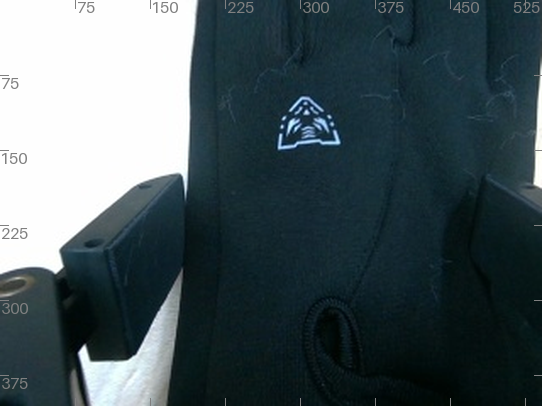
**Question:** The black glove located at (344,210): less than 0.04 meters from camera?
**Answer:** no

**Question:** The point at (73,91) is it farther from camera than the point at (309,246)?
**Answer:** yes

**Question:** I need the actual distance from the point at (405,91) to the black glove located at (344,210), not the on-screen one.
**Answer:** 0.042 meters

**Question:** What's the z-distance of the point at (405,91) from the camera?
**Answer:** 0.107 meters

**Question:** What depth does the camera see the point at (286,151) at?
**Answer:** 0.102 meters

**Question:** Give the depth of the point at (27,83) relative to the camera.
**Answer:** 0.121 meters

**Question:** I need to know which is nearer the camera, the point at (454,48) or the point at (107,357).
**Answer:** the point at (107,357)

